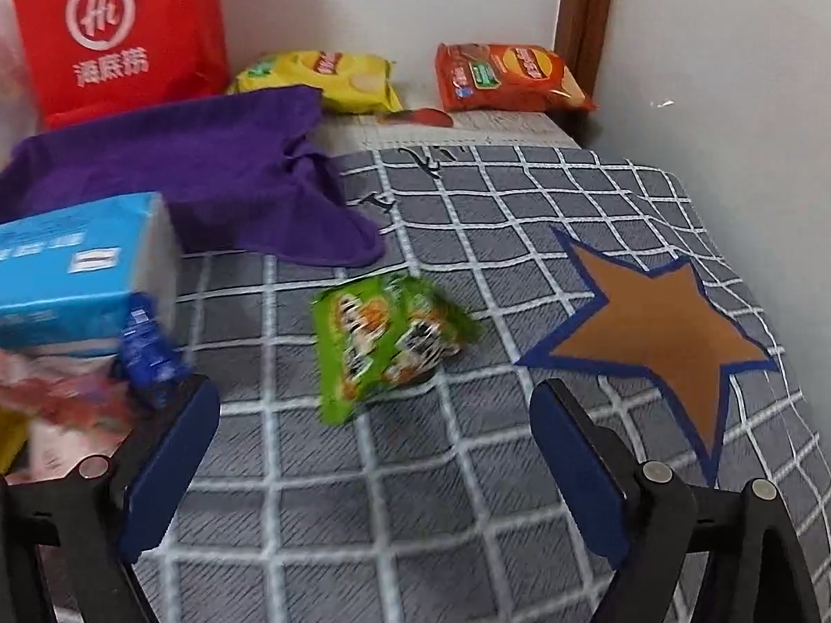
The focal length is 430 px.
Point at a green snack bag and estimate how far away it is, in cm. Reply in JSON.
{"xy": [390, 341], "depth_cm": 17.1}
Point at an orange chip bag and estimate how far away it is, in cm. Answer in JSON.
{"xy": [511, 79], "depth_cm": 45.4}
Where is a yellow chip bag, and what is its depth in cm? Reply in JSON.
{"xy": [324, 75], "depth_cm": 43.0}
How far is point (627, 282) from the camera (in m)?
0.25
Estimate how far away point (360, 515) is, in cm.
14.9
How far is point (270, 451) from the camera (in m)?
0.17
